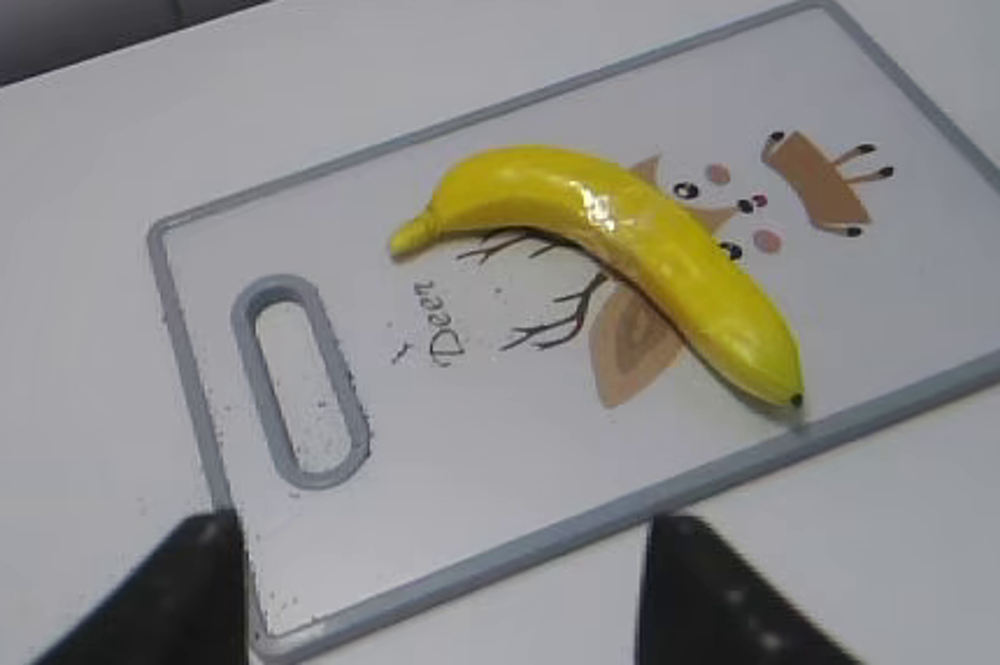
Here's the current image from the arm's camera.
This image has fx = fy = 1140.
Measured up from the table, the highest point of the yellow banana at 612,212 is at 1.5 in.
